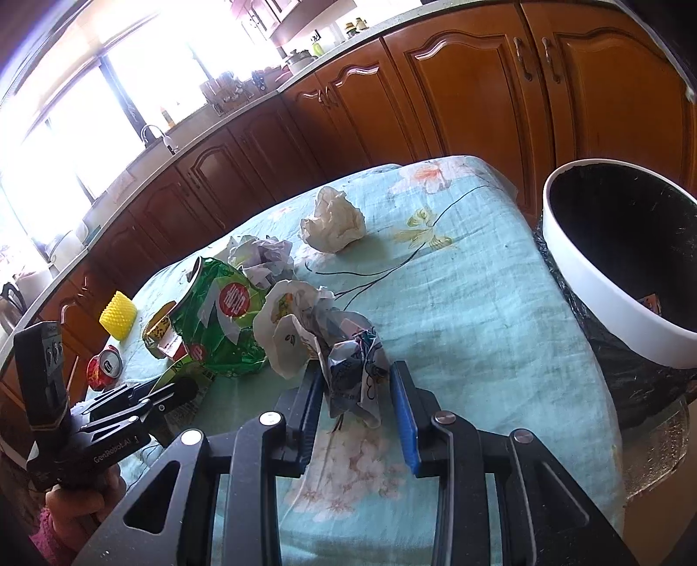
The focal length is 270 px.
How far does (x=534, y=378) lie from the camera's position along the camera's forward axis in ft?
0.329

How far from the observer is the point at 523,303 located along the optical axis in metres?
0.126

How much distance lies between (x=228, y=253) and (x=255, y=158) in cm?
129.2

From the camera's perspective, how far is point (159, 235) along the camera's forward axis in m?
1.136

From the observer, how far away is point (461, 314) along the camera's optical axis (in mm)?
142

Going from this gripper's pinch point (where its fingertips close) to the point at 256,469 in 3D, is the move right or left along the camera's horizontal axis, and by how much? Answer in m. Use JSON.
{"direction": "left", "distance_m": 0.025}

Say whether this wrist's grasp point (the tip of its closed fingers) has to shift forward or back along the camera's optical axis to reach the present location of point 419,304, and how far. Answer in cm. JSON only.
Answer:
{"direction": "forward", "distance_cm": 3.2}

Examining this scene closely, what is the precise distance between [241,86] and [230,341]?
1.867 m

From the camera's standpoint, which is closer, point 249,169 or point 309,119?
point 309,119

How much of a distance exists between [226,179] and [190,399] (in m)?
1.389

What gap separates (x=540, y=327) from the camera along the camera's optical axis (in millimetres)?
113

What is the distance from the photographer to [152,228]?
1.099m

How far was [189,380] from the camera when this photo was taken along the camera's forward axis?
178 mm

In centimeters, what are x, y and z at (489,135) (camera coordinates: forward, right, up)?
(55.8, 36.3, 44.2)

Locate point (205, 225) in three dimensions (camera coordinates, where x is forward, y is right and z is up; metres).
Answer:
(1.267, -0.809, 0.401)

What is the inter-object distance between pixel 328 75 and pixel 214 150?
0.717 m

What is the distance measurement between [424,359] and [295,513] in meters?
0.108

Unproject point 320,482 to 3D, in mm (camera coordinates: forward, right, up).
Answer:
(112, -17, -92)

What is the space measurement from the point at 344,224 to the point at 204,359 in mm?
153

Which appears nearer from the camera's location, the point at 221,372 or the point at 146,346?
the point at 221,372

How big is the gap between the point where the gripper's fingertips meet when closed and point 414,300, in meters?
0.062

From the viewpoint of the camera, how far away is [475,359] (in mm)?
122

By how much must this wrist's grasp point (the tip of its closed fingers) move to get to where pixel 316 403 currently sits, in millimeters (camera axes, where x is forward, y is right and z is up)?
(-37, -15, -1)

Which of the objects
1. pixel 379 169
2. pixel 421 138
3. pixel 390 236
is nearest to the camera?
pixel 390 236

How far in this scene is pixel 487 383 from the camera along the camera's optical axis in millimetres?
111

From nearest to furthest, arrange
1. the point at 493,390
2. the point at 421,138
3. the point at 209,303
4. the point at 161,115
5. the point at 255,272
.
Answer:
the point at 493,390
the point at 209,303
the point at 255,272
the point at 421,138
the point at 161,115

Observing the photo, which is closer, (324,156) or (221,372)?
(221,372)
